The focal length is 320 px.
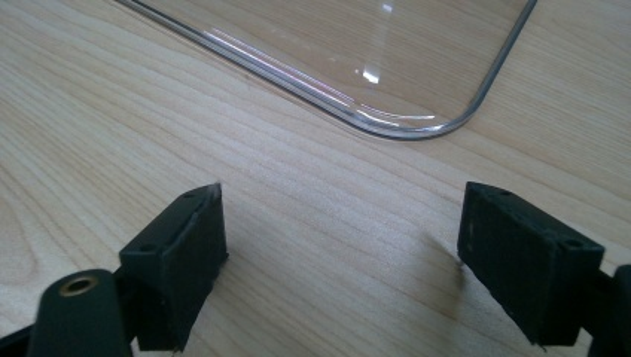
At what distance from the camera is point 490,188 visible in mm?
85

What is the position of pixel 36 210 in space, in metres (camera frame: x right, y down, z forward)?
(-0.092, 0.011, 0.106)

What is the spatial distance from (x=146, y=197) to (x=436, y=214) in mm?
101

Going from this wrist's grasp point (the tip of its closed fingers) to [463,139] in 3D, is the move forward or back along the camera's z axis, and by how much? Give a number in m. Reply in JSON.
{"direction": "forward", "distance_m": 0.020}

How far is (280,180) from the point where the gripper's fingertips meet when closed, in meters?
0.023

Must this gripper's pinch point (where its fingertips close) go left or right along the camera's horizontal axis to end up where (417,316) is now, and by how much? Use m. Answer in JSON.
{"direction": "right", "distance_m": 0.022}

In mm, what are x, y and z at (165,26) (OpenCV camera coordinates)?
(-73, -74, 157)

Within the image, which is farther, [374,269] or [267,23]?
[267,23]

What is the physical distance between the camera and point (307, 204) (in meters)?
0.113

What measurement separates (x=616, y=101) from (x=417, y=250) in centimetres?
12.8

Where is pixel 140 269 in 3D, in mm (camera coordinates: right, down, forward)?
(-31, 16, 57)

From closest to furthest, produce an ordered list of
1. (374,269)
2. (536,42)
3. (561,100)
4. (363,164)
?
(374,269) < (363,164) < (561,100) < (536,42)

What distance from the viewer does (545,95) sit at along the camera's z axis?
0.148 meters

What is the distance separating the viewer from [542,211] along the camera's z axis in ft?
0.232

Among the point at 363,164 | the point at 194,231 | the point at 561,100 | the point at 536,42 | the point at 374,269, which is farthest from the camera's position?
the point at 536,42

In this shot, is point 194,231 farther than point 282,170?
No

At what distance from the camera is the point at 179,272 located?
62mm

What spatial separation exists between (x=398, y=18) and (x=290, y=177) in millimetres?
113

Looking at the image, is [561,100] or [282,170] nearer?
[282,170]

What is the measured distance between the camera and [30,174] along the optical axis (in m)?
0.112

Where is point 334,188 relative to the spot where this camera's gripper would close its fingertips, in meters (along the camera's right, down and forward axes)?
(-0.002, -0.003, 0.005)

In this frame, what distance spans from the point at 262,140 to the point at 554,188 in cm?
11.3

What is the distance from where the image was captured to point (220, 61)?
0.146m

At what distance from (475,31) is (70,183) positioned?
0.643ft

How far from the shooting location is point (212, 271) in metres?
0.079

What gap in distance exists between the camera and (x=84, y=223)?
105 millimetres
